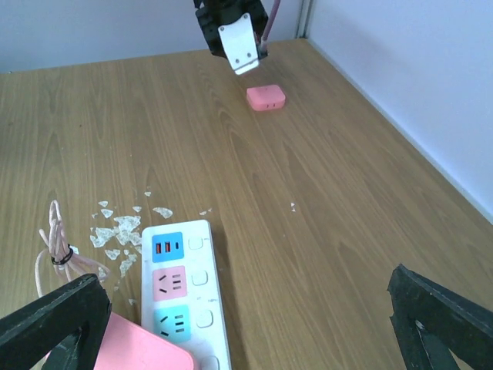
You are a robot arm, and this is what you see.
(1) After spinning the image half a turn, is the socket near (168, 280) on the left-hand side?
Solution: no
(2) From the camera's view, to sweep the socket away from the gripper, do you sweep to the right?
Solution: no
